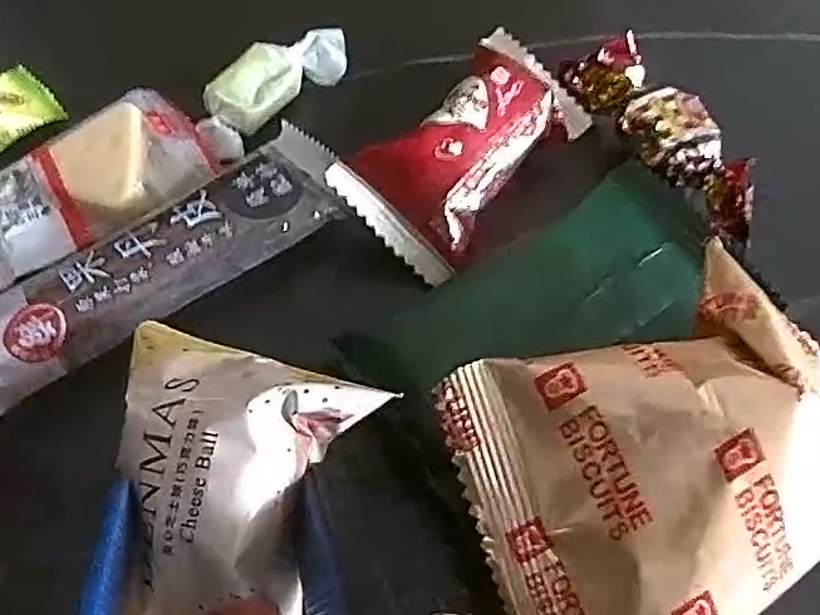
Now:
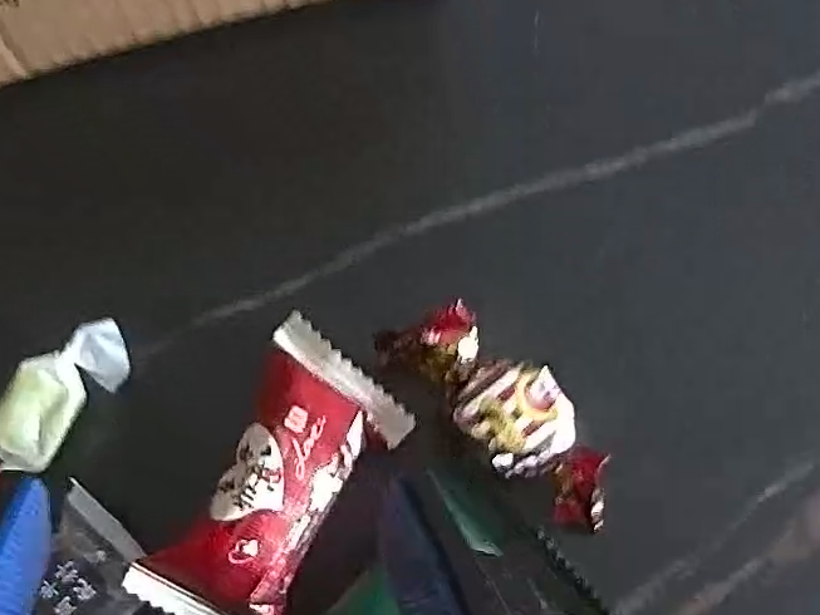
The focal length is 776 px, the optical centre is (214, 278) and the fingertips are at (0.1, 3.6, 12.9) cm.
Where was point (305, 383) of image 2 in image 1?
[507, 60]
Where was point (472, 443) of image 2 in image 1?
[640, 131]
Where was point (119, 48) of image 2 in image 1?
out of view
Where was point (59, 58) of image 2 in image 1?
out of view
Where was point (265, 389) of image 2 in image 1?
[473, 62]
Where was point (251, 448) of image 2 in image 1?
[461, 88]
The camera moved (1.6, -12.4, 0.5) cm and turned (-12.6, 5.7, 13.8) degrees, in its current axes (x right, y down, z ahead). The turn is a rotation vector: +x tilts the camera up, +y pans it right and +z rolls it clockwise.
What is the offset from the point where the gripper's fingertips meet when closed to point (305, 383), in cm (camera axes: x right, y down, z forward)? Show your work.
Same point in image 1: (507, 60)
Lens distortion: noticeable, but triangulation still works here
Corrected for the turn = (507, 60) rotated by (12.6, -5.7, -13.8) degrees = (362, -190)
Shift in y = -190 - 383 = -573 px
Pixels from centre = -190 - 278 = -468 px
Depth = (focal length * move down - pixels from centre * move ahead) / shift = (776 * (-12.4) - (-468) * 0.5) / (-573) = (-9622.4 - (-234)) / (-573) = -9388.4 / (-573) = 16.4 cm
Right of the camera = (x - centre x) * depth / focal length = (305 - 214) * 16.4 / 776 = 1.9 cm
Down from the camera = (y - centre y) * depth / focal length = (383 - 278) * 16.4 / 776 = 2.2 cm
From the fingertips = (right, down, depth) - fingertips = (1.9, 2.2, 16.4) - (0.1, 3.6, 12.9) = (1.8, -1.4, 3.5) cm
Between the fingers? no
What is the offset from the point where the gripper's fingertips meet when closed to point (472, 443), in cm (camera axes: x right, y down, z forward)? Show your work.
Same point in image 1: (640, 131)
Lens distortion: too large to triangulate
Depth ≈ 15.4 cm
Right of the camera ≈ 5.4 cm
Down from the camera ≈ 3.5 cm
From the fingertips = (right, down, depth) - fingertips = (5.4, 3.5, 15.4) - (0.1, 3.6, 12.9) = (5.3, -0.1, 2.5) cm
Between the fingers? no
